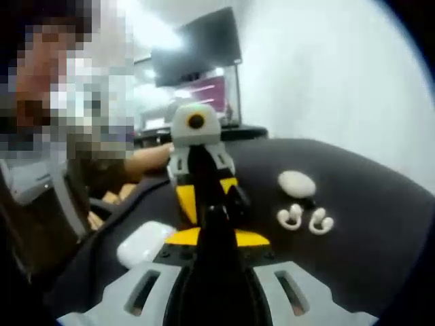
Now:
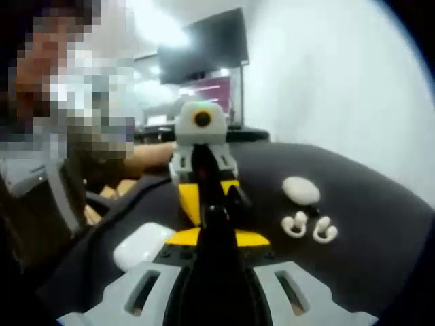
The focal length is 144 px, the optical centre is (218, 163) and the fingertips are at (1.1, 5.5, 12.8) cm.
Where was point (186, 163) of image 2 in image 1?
[183, 165]
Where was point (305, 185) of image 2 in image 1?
[302, 179]
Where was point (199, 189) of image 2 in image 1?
[195, 191]
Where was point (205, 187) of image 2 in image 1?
[203, 187]
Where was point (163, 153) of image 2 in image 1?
[161, 155]
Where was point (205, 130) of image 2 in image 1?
[199, 132]
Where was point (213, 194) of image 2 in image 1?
[212, 194]
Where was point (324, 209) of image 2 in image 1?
[319, 201]
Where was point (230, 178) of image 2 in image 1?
[228, 177]
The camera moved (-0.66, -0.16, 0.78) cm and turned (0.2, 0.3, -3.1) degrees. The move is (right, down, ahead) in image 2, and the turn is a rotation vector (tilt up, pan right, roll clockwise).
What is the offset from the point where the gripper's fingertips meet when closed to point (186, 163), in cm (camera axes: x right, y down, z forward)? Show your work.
Same point in image 1: (183, 165)
Lens distortion: small
With the camera's turn undone = (183, 165) rotated by (-0.2, -0.3, 3.1) degrees = (182, 164)
Parallax in x = 182 - 186 = -4 px, too small to triangulate
Estimated depth ≈ 18.5 cm
Right of the camera = (x - centre x) · depth / focal length = (186 - 218) · 18.5 / 144 = -4.1 cm
Down from the camera = (y - centre y) · depth / focal length = (163 - 163) · 18.5 / 144 = 0.0 cm
Offset = (right, down, depth) - fingertips = (-4.1, 0.0, 18.5) - (1.1, 5.5, 12.8) = (-5.2, -5.5, 5.7) cm
If I closed now, would that point be between the fingertips? no
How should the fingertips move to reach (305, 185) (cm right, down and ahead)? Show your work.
Same point in image 1: (302, 179)
Lens distortion: too large to triangulate
Estimated depth ≈ 17.4 cm
Right of the camera ≈ 12.2 cm
Down from the camera ≈ 3.0 cm
Offset = (right, down, depth) - fingertips = (12.2, 3.0, 17.4) - (1.1, 5.5, 12.8) = (11.1, -2.5, 4.6) cm
If I closed now, would that point be between the fingertips? no
